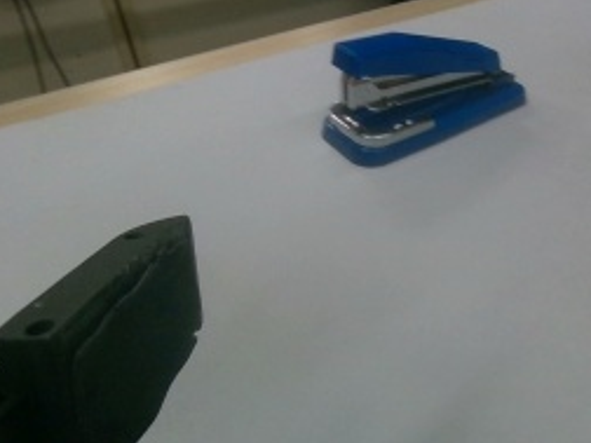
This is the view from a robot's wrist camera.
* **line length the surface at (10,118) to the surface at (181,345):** 16 inches.
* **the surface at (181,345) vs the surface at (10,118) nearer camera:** The surface at (181,345).
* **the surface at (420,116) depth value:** 11 inches.
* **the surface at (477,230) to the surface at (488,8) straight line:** 13 inches.
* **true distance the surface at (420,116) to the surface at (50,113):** 12 inches.
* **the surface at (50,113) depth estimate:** 17 inches.
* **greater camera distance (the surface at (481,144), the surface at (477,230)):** The surface at (481,144).
